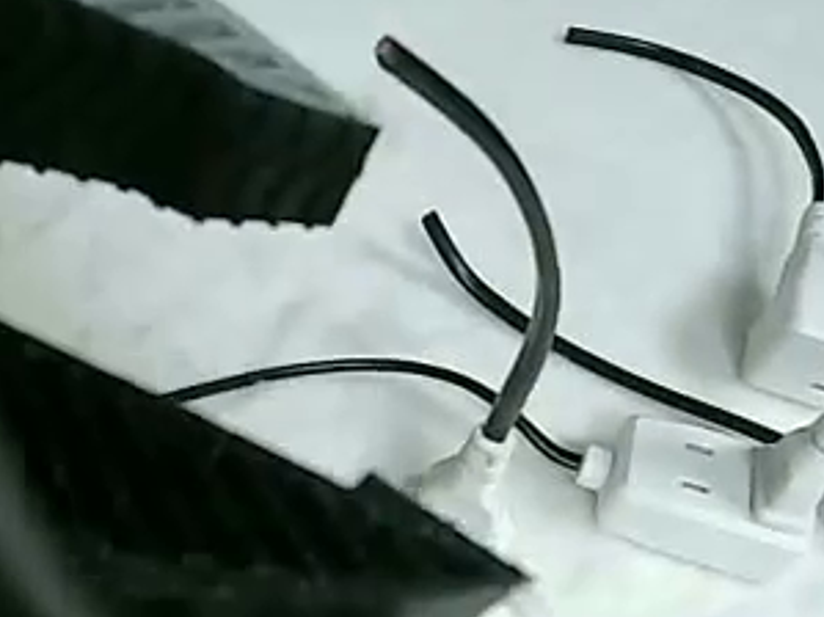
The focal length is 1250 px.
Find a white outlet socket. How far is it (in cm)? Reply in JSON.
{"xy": [671, 486], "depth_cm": 30.5}
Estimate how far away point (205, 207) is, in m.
0.112
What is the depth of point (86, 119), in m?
0.105
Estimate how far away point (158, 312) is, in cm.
34.9
